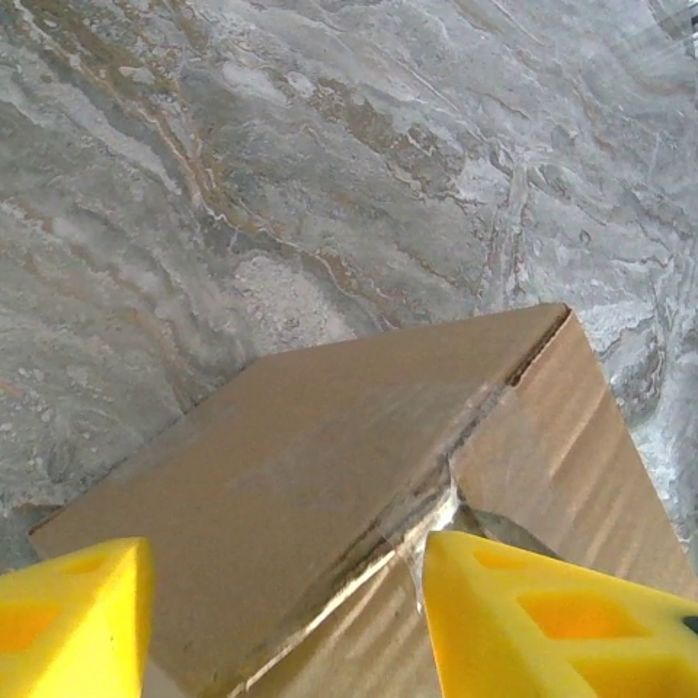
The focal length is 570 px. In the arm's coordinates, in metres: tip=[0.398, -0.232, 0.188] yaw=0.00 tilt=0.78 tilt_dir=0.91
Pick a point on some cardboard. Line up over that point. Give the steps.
Cardboard: at (314, 602)
Where the gripper would land: (74, 483)
Error right in the image ~ 0.006 m
Error up in the image ~ -0.007 m
Image right, in the arm's axes = (cos(yaw), sin(yaw)) = (cos(0.00), sin(0.00)) = (1.000, 0.000)
Image up, in the arm's axes = (-sin(yaw), cos(yaw)) = (0.000, 1.000)
Move = error right * image right + error up * image up = 0.006 * (1.000, 0.000) + (-0.007) * (0.000, 1.000) = (0.006, -0.007) m
Target = tip + move = (0.398, -0.232) + (0.006, -0.007) = (0.404, -0.239) m
Distance to move = sqrt(0.006**2 + (-0.007)**2) = 0.009 m
Lined up before moving (within 0.02 m)? 0.009 < 0.02, so yes
